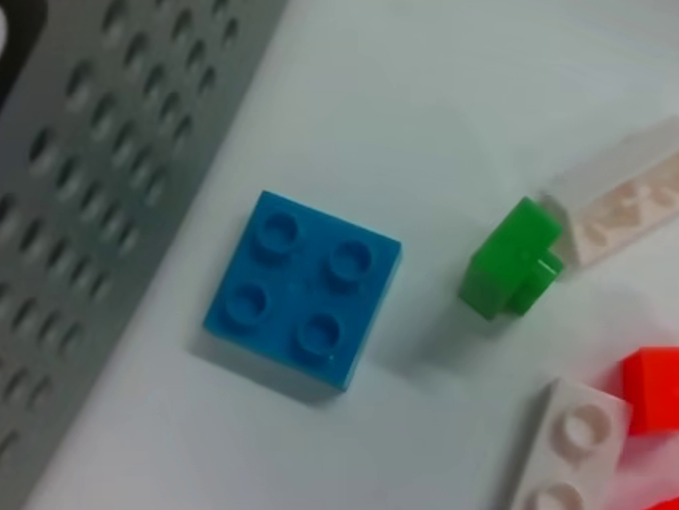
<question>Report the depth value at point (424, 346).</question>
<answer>20.0 cm.</answer>
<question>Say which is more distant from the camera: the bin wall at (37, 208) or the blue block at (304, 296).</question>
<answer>The blue block.</answer>
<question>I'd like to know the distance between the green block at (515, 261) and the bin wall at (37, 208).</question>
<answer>8.2 cm.</answer>
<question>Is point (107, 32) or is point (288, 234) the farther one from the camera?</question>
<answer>Point (288, 234).</answer>
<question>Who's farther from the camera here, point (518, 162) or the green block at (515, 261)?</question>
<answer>Point (518, 162).</answer>
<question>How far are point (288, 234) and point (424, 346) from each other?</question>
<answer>3.6 cm.</answer>
